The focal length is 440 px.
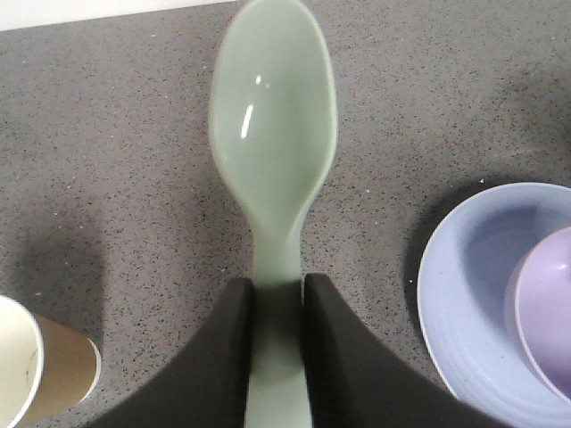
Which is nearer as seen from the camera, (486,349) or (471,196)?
(486,349)

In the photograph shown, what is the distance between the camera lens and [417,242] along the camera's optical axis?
1.327 ft

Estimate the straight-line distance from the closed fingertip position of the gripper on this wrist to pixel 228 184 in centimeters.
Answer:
3.6

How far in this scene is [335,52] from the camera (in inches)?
19.24

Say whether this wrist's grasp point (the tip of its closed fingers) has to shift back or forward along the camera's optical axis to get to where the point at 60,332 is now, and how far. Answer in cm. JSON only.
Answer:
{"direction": "forward", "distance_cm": 18.2}

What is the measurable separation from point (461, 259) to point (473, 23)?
0.28 m

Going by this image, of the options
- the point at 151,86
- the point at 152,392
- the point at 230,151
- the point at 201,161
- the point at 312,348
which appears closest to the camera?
the point at 152,392

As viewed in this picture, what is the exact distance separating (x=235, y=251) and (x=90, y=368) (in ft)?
0.48

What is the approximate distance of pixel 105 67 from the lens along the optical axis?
0.49m

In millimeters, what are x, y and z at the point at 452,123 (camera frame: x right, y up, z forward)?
(178, 74, 452)

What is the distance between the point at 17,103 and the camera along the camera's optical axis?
0.47m

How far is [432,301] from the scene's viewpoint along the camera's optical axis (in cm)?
36.6

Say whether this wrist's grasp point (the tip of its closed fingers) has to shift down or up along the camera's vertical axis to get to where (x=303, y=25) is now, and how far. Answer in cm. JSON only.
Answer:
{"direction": "up", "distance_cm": 8.1}

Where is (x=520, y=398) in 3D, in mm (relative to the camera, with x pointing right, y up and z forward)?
(190, -158, 349)

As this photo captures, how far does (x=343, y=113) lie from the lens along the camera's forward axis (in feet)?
1.50

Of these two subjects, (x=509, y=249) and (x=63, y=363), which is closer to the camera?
(x=63, y=363)

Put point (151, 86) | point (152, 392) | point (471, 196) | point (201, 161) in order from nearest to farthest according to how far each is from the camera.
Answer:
point (152, 392) → point (471, 196) → point (201, 161) → point (151, 86)

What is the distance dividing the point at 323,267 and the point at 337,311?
0.31 meters

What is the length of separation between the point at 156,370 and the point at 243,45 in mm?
318

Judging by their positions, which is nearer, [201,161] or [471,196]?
[471,196]

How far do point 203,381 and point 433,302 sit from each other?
330 millimetres

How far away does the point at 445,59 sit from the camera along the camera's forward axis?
1.585ft

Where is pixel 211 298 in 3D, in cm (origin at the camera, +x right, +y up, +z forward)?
(-5.7, -9.0, 39.1)

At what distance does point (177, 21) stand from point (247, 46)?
41.8 centimetres

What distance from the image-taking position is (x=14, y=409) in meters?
0.34

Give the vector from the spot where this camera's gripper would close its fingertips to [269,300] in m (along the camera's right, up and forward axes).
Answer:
(-0.002, 0.004, -0.011)

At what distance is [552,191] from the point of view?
1.285ft
